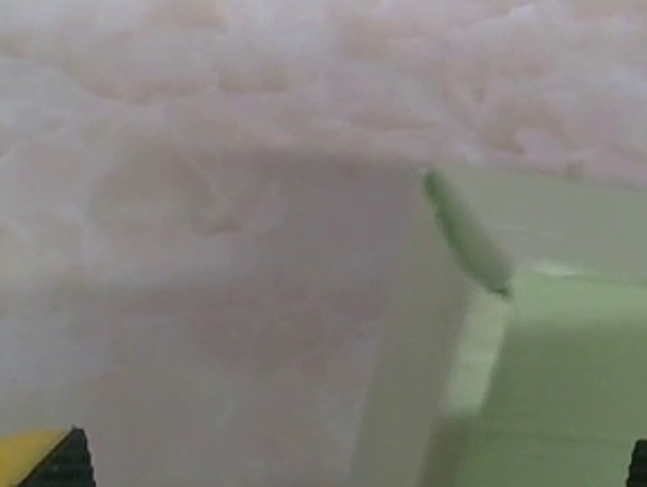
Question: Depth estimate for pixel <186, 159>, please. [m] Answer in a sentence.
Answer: From where the picture was taken, pixel <186, 159> is about 0.224 metres away.

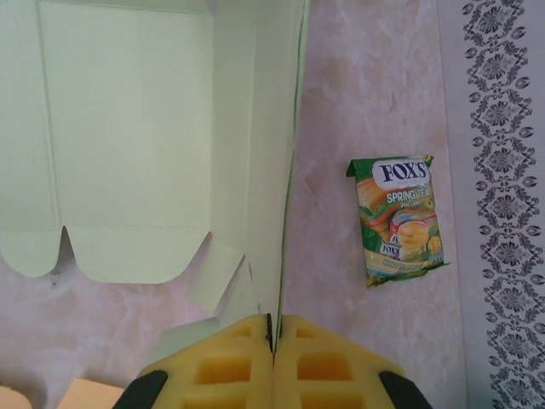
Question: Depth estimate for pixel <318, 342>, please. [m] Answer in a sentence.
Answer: From where the picture was taken, pixel <318, 342> is about 0.075 metres away.

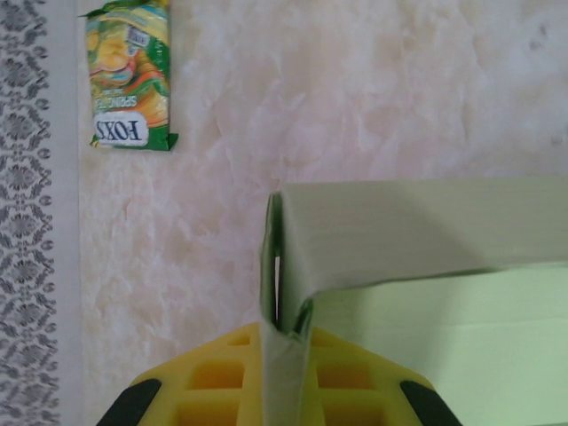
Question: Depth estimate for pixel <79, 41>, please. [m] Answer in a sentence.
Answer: From where the picture was taken, pixel <79, 41> is about 0.435 metres away.

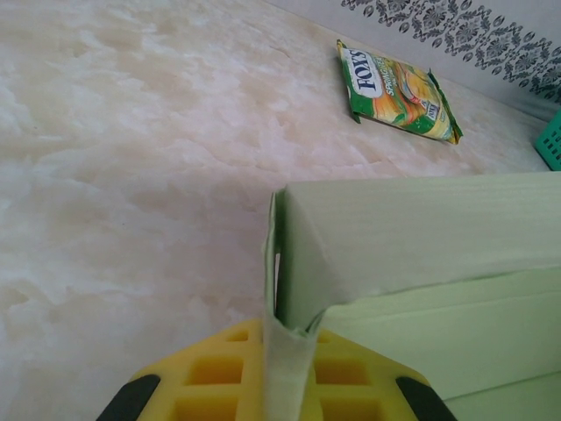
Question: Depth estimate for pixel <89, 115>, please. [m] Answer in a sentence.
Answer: From where the picture was taken, pixel <89, 115> is about 0.245 metres away.

